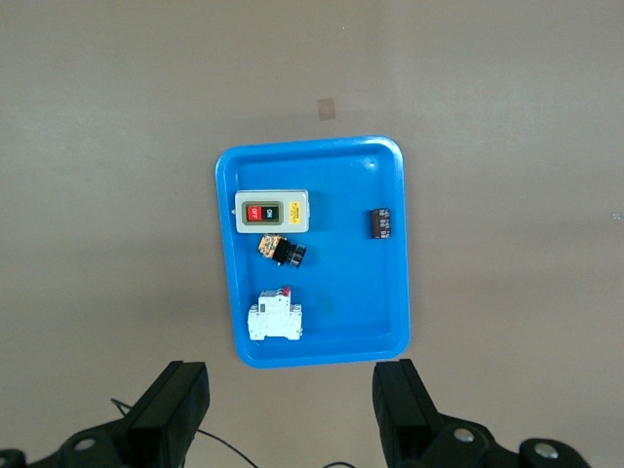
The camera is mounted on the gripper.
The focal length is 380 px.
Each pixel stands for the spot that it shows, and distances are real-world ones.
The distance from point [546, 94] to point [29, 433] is 97.1 centimetres.
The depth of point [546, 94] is 54.1 centimetres.
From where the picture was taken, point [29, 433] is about 62.3 centimetres away.
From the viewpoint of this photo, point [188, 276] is 58.1 centimetres away.
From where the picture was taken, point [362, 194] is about 56.1 centimetres away.
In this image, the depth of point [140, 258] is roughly 57.6 centimetres.
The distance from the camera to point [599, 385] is 61.7 centimetres.
